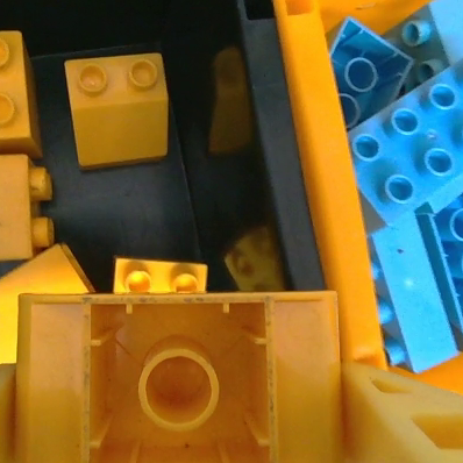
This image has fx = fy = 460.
In an unaltered print of this photo, which half, left or right, should you tell a friend to check for the blue brick at (446,127)?
Right
Claim one: the blue lego at (371,69) sits left of the yellow brick at (118,93). Claim two: the blue lego at (371,69) sits right of the yellow brick at (118,93). Which claim is false, the first claim or the second claim?
The first claim
If the gripper were directly over the blue brick at (446,127) but should be over the yellow brick at (118,93), which way should it shift to correct the error, left or right?
Left
Would the blue lego at (371,69) appear on the right or left if this photo were shown mirrored?
Left
